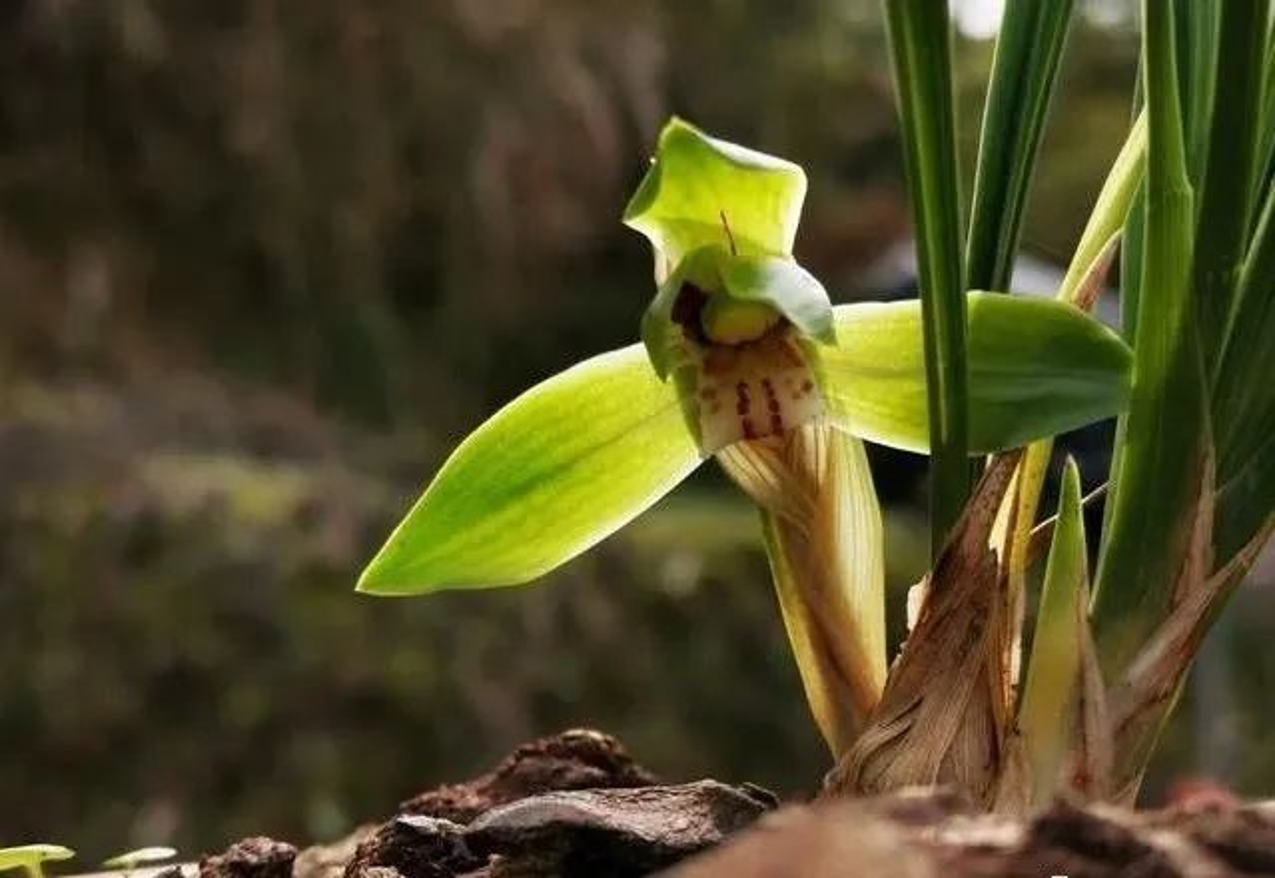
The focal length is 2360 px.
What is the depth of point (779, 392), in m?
0.14
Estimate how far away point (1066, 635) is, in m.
0.14
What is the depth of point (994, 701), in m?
0.14
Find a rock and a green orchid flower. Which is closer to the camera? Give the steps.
Rock: at (537, 775), depth ≈ 17.0 cm
Green orchid flower: at (749, 414), depth ≈ 13.9 cm
Comparison: 13.9 < 17.0
Answer: green orchid flower
